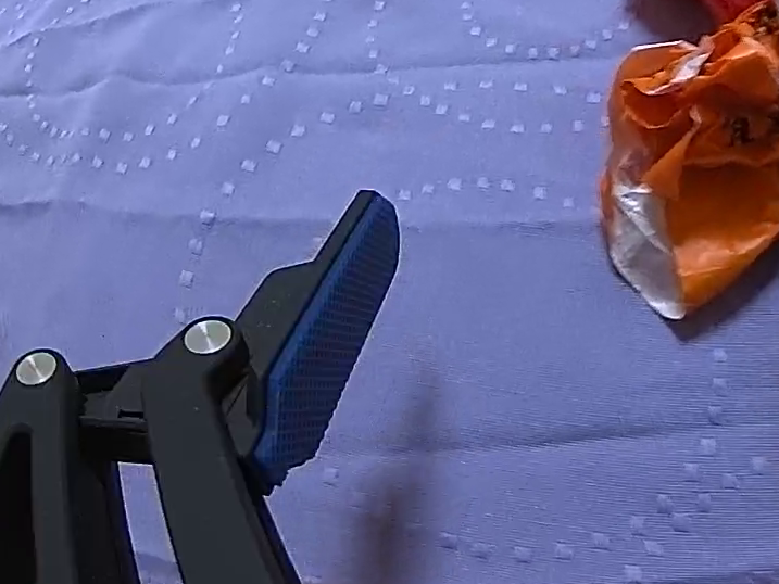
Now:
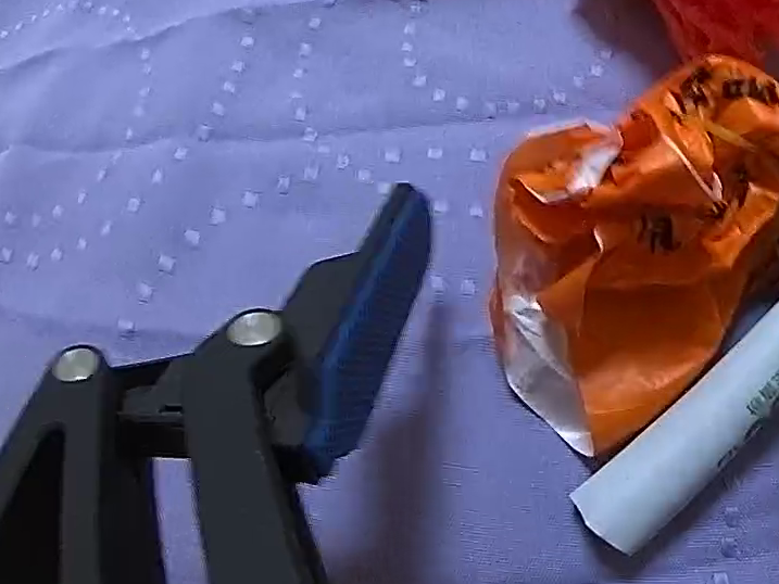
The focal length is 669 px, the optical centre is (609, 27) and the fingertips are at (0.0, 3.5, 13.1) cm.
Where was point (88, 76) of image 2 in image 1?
[181, 24]
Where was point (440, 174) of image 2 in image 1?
[491, 100]
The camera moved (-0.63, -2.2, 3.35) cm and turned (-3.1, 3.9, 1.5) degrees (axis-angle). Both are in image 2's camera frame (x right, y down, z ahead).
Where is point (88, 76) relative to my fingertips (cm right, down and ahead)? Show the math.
Same point in image 1: (181, 24)
Lens distortion: too large to triangulate
Depth ≈ 15.5 cm
Right of the camera ≈ -15.6 cm
Down from the camera ≈ 1.5 cm
From the fingertips = (right, down, depth) - fingertips = (-15.6, 1.5, 15.5) - (0.0, 3.5, 13.1) = (-15.6, -2.0, 2.4) cm
Is that point where the fingertips would close? no
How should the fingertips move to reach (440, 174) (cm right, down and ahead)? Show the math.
Same point in image 1: (491, 100)
Lens distortion: small
With the camera's turn undone = (491, 100) rotated by (3.1, -3.9, -1.5) degrees = (446, 68)
Disparity in y = 68 - 174 = -106 px
Pixels from centre = 68 - 27 = 41 px
Depth = (focal length × move down - pixels from centre × move ahead) / disparity = (669 × (-2.2) - 41 × 3.35) / (-106) = (-1471.8 - 137.35) / (-106) = -1609.15 / (-106) = 15.2 cm
Right of the camera ≈ -4.0 cm
Down from the camera ≈ 3.5 cm
From the fingertips = (right, down, depth) - fingertips = (-4.0, 3.5, 15.2) - (0.0, 3.5, 13.1) = (-4.0, 0.0, 2.1) cm
Is that point where the fingertips would close? no
